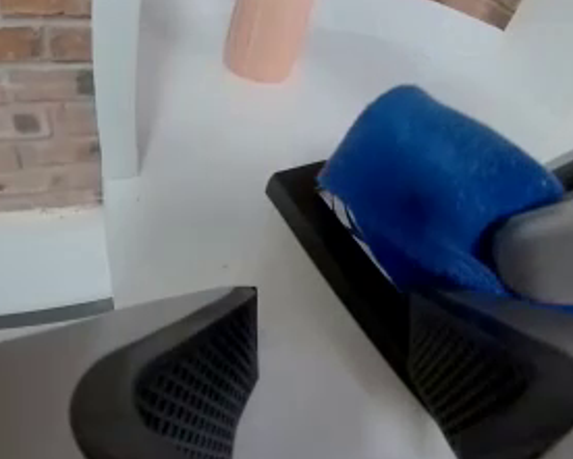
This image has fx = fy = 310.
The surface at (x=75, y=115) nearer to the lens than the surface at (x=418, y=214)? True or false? False
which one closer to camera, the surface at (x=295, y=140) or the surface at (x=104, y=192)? surface at (x=104, y=192)
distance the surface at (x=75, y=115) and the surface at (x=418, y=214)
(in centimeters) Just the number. 48.6
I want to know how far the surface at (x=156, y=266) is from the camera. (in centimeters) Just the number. 11.9
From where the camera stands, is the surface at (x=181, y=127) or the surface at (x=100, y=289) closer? surface at (x=181, y=127)
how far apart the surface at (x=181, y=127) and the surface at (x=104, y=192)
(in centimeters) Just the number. 5.6
